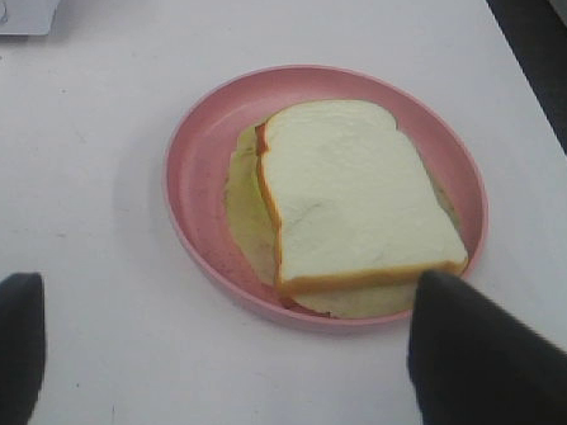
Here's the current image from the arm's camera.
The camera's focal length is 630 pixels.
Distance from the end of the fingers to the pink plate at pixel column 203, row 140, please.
334 millimeters
